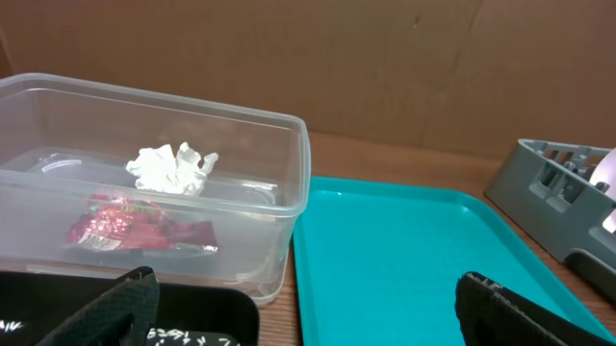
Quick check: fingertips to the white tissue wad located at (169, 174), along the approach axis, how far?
222 millimetres
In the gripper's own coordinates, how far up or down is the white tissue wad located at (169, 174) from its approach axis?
72 millimetres down
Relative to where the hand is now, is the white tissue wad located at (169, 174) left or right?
left
